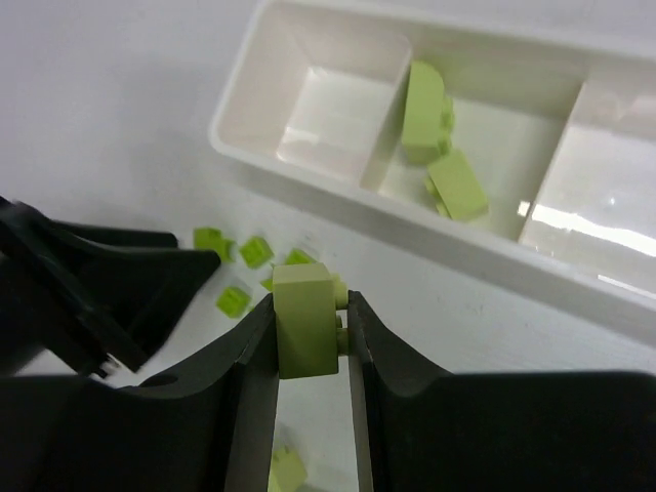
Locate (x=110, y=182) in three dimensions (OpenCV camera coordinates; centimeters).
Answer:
(-18.8, -5.7, 34.4)

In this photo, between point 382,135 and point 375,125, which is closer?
point 382,135

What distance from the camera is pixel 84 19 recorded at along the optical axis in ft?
1.239

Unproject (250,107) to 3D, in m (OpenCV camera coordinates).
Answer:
(-0.049, -0.087, 0.247)

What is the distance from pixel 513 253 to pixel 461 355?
0.086 meters

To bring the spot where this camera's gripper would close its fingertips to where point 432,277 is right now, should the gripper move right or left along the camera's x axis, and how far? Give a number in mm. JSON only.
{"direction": "right", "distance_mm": 65}

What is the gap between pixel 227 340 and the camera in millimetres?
98

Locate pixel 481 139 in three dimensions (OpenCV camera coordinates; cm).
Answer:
(8.7, -6.3, 23.3)

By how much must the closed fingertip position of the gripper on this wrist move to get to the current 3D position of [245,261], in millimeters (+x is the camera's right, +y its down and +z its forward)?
(-52, -11, 124)

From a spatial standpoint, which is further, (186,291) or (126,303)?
(186,291)

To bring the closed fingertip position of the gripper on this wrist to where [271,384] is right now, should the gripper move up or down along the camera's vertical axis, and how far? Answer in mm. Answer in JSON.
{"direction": "down", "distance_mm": 18}

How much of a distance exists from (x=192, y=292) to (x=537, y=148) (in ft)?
0.715

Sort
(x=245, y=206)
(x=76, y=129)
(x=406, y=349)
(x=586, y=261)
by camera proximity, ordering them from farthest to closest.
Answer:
(x=76, y=129), (x=245, y=206), (x=586, y=261), (x=406, y=349)

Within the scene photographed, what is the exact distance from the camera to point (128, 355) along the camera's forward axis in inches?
8.10

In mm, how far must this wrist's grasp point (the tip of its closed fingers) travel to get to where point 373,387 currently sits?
83

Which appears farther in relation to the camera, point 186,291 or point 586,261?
point 186,291

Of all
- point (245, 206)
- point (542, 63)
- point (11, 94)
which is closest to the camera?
point (542, 63)

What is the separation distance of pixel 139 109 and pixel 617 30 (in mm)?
339

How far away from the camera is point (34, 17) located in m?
0.406

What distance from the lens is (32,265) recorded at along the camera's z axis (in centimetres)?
17.3

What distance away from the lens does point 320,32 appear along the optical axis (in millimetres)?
231

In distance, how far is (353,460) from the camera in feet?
0.807

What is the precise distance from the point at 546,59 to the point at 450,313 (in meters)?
0.136

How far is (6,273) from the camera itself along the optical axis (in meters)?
0.166

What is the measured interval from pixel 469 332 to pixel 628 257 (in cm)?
8.8

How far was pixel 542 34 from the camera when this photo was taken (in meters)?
0.172

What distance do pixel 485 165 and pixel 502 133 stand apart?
0.020m
